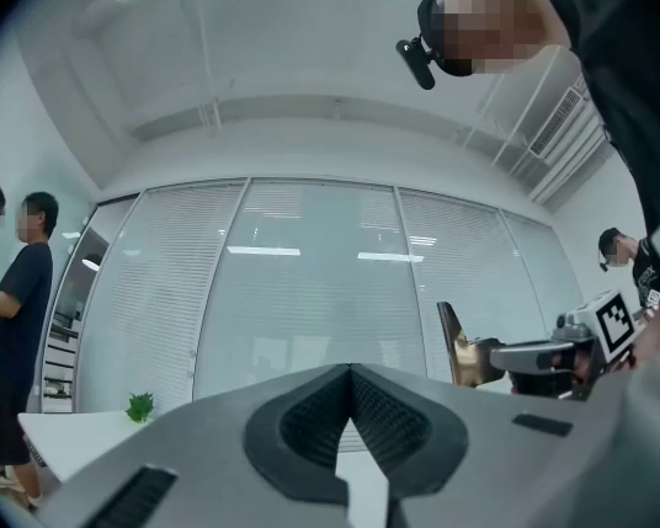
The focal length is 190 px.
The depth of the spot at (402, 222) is 115 centimeters.
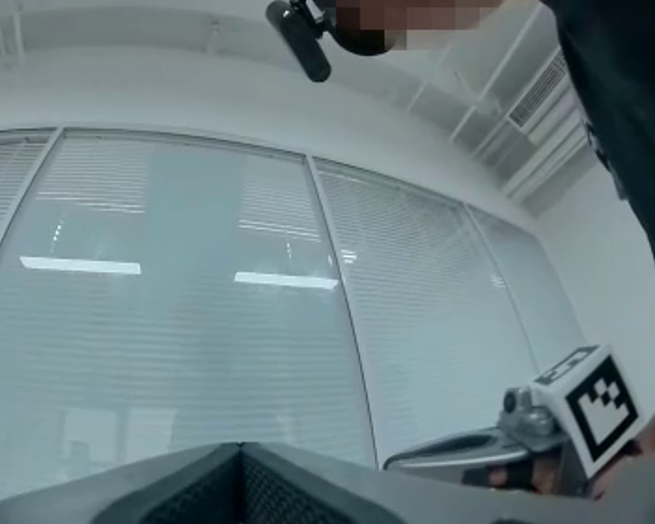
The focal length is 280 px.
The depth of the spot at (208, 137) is 109 centimeters.
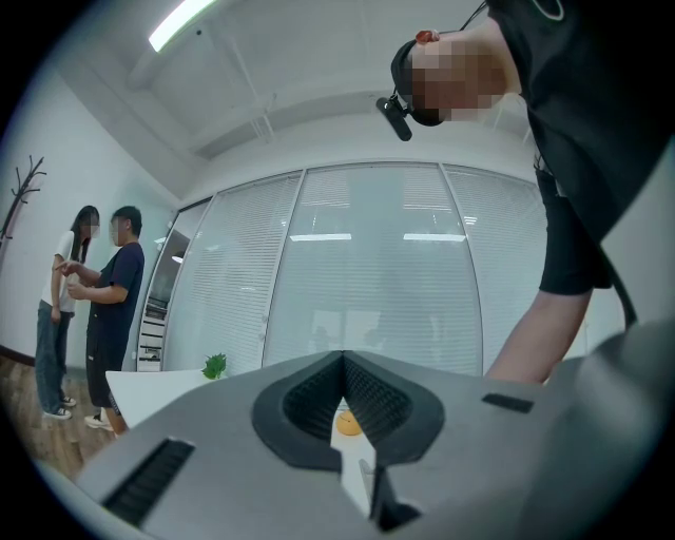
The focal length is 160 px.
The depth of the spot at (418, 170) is 101 centimeters.
